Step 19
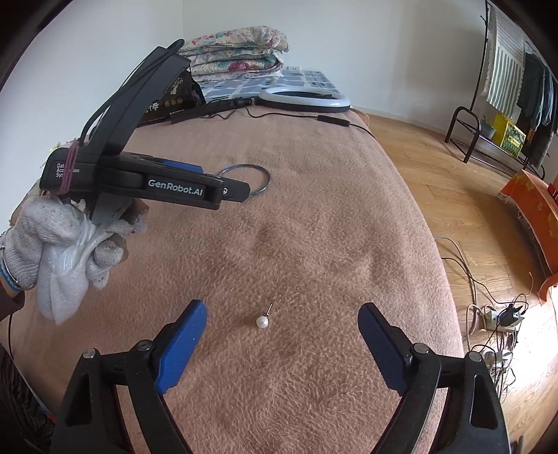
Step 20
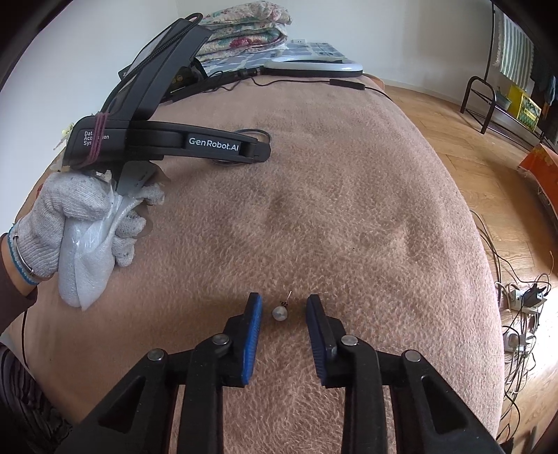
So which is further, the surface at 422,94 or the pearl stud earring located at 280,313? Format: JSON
{"result": "surface at 422,94"}
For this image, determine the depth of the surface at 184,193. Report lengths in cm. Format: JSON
{"result_cm": 19.0}
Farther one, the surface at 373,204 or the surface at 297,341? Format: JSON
{"result": "surface at 373,204"}
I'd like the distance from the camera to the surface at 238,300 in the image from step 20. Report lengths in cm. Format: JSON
{"result_cm": 13.0}
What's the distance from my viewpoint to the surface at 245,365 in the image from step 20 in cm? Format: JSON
{"result_cm": 6.6}
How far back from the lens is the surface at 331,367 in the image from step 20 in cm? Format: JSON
{"result_cm": 6.6}
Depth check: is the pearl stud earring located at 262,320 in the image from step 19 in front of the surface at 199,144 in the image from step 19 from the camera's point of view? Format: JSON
{"result": true}
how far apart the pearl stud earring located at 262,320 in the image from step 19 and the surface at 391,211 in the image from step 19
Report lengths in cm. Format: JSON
{"result_cm": 18.8}
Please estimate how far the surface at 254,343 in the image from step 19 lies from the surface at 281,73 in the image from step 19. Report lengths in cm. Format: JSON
{"result_cm": 131.6}
